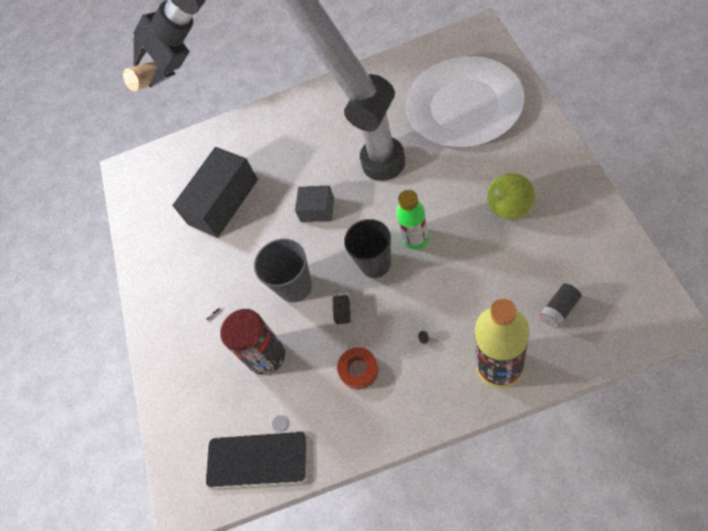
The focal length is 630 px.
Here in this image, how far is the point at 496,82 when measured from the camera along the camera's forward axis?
1.164 meters

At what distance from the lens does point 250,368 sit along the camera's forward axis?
3.174 ft

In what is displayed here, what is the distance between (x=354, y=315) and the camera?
3.309 ft

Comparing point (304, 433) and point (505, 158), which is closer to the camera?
point (304, 433)

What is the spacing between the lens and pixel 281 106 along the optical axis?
1.247m

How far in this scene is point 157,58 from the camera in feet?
3.803

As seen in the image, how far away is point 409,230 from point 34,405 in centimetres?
156.8

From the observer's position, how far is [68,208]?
7.672 feet

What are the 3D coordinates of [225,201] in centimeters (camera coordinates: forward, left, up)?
(110.5, 22.9, 11.3)

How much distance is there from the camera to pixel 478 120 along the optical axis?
3.733 feet

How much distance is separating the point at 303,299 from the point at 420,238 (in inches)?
8.58

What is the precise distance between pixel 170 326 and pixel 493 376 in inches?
21.39

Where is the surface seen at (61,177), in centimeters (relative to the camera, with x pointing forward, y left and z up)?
(241.8, 113.9, 34.3)

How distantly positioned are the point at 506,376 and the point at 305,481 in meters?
0.323

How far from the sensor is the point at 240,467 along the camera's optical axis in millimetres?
921

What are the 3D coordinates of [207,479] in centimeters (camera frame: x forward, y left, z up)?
(92.1, 21.7, -31.6)

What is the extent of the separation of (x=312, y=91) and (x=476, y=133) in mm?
348

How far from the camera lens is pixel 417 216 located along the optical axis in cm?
96.4

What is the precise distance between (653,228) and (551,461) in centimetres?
76.7
